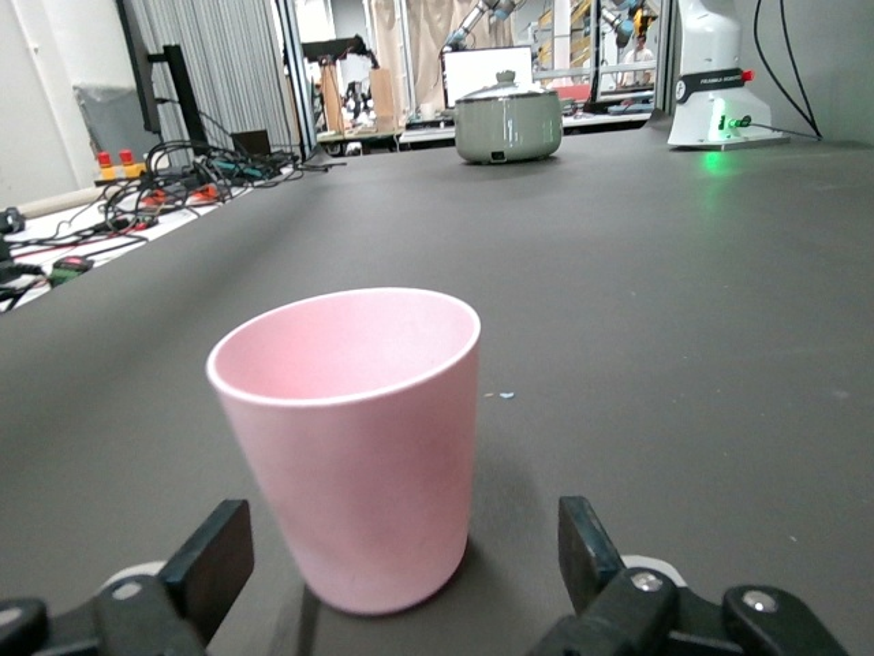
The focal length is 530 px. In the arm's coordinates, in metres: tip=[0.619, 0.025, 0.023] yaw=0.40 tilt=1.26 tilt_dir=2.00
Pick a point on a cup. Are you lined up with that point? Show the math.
Cup: at (348, 451)
Spot straight below the gripper: (415, 575)
Error right in the image ≈ -0.006 m
Error up in the image ≈ -0.025 m, ignoring height (the point only appears above the landing spot because of the viewpoint)
Image right, in the arm's axes = (cos(yaw), sin(yaw)) = (cos(0.40), sin(0.40)) = (0.921, 0.389)
Image up, in the arm's axes = (-sin(yaw), cos(yaw)) = (-0.389, 0.921)
Move = error right × image right + error up × image up = -0.006 × (0.921, 0.389) + (-0.025) × (-0.389, 0.921) = (0.004, -0.025) m
Target = tip + move = (0.619, 0.025) + (0.004, -0.025) = (0.623, 0.000) m
Distance to move = √(0.004² + (-0.025)²) = 0.025 m
Lined up (within 0.02 m)? 0.025 ≥ 0.02, so no
